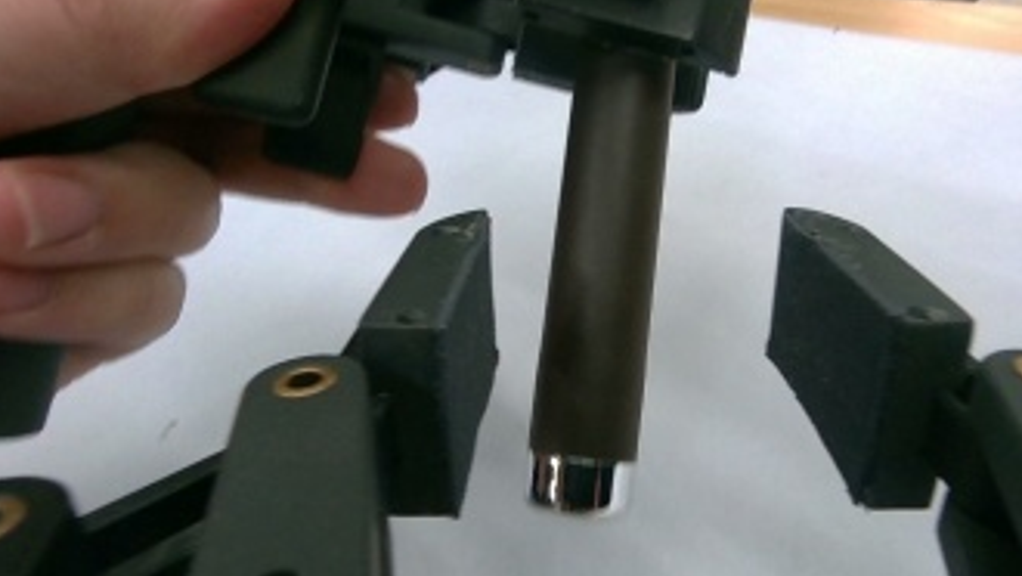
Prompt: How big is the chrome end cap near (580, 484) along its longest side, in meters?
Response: 0.015

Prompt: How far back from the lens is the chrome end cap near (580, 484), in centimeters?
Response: 10.7

